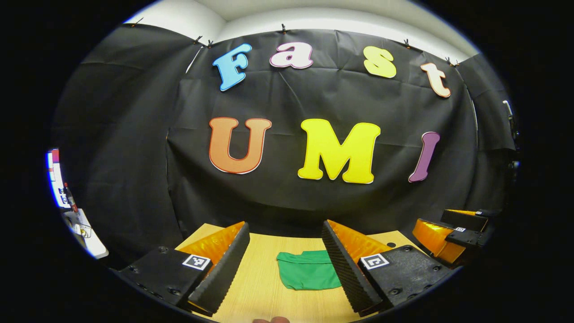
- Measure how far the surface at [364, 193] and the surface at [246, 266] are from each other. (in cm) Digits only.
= 61.6
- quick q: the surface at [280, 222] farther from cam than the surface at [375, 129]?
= yes
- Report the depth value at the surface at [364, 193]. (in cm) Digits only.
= 59.4
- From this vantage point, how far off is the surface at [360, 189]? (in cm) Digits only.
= 59.7
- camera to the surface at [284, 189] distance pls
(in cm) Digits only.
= 61.1
